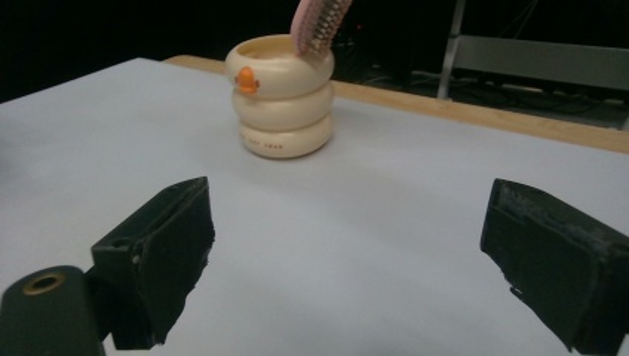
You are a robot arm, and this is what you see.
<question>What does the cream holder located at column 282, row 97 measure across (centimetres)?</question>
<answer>around 9.3 cm</answer>
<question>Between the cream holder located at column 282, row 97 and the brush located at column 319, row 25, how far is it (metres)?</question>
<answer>around 0.066 m</answer>
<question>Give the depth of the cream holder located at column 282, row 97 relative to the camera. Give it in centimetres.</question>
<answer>around 28.2 cm</answer>
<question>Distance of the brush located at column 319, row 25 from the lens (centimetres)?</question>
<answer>around 24.8 cm</answer>
